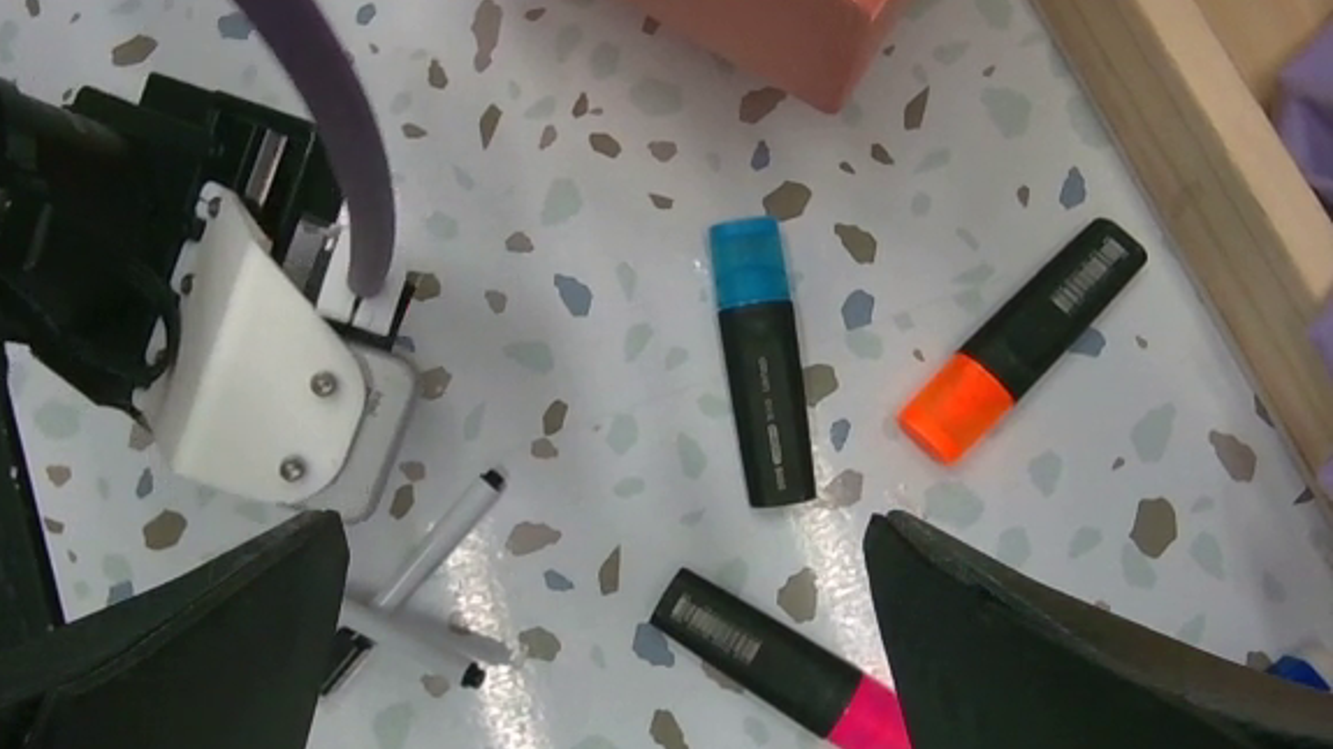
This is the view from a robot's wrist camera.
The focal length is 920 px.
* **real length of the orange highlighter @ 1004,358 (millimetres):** 106
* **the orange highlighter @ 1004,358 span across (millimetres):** 26
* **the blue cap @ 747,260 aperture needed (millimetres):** 25
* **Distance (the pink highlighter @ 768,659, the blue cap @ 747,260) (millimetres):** 142
